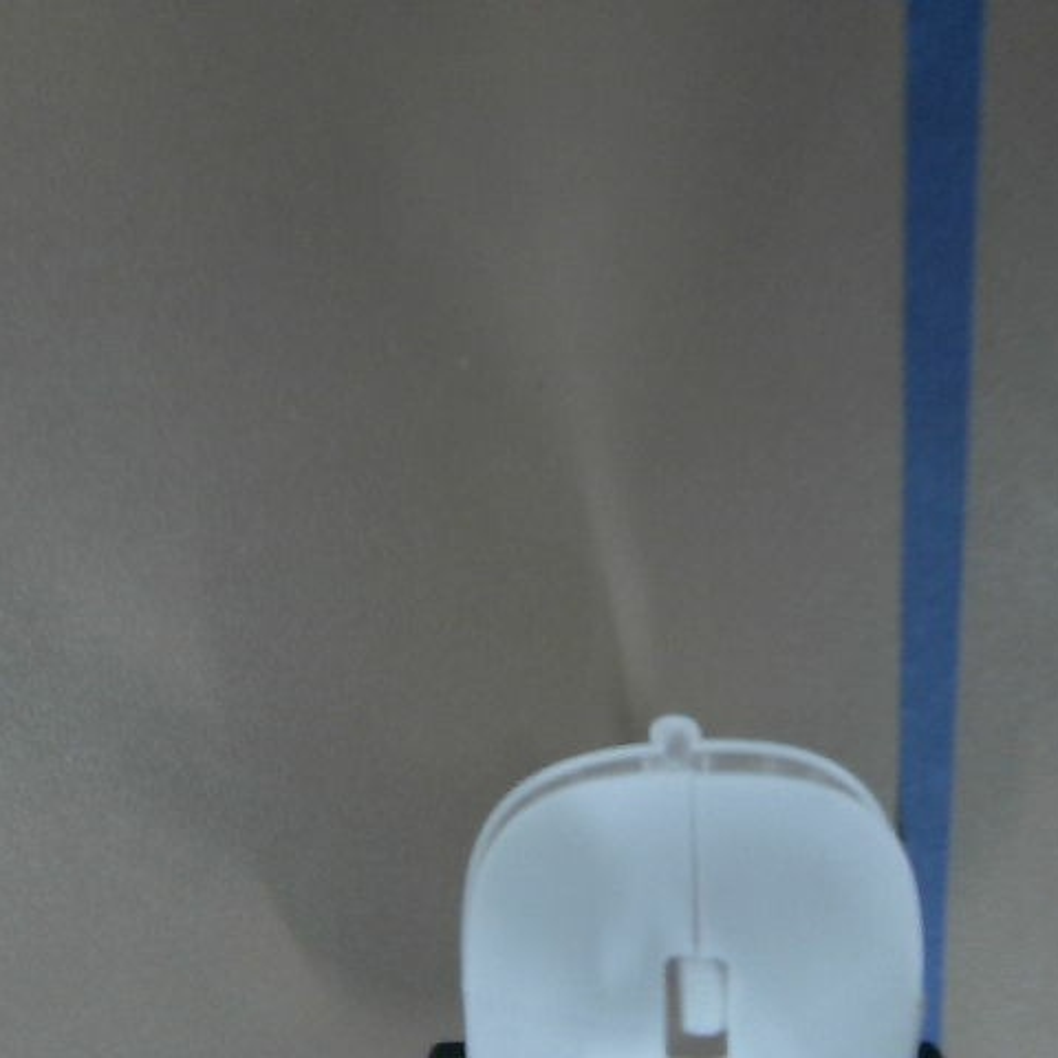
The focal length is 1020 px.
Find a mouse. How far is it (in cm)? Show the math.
Pixel: (684, 893)
Endpoints: (466, 887), (915, 887)
Size in the image = 915 − 466 = 449 px
Real size ≈ 5.6 cm
Depth = focal length × real size ÷ size in the image = 1020 × 5.6 ÷ 449 = 12.7 cm
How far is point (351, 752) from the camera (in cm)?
16.6
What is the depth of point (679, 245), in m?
0.14
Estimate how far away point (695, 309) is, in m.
0.14
